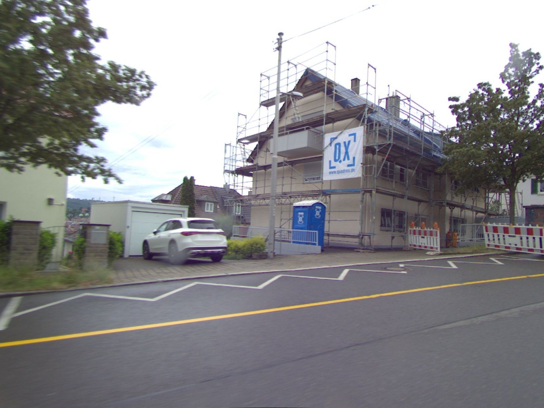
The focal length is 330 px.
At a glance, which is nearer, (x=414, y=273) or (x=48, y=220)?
(x=414, y=273)

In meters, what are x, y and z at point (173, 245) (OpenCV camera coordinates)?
(-3.39, 1.38, 11.50)

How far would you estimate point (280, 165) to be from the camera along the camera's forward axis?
22272mm

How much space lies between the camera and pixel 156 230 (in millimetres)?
13025

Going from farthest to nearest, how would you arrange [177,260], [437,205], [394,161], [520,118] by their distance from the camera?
[437,205]
[394,161]
[520,118]
[177,260]

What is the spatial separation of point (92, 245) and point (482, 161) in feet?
47.8

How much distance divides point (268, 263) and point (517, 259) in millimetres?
7758

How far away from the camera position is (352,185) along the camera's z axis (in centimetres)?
1804

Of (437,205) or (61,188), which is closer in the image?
(61,188)

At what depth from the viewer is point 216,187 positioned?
42.1 meters

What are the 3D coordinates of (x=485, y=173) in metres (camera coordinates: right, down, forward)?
(9.54, -1.30, 14.93)

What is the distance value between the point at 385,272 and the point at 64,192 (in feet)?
40.9

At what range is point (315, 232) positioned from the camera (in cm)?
1437

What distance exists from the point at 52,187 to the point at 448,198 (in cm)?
2291

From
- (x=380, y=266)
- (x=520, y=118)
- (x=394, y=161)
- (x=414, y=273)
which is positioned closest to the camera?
(x=414, y=273)

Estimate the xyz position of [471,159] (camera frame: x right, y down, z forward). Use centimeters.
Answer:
(859, -182, 1437)

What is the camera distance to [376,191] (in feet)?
61.2

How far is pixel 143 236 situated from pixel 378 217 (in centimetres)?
1239

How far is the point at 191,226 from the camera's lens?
11469 mm

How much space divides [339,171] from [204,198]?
77.2ft

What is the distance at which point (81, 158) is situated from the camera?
7.20 metres

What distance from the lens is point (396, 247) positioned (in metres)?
17.4

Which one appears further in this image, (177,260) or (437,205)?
(437,205)
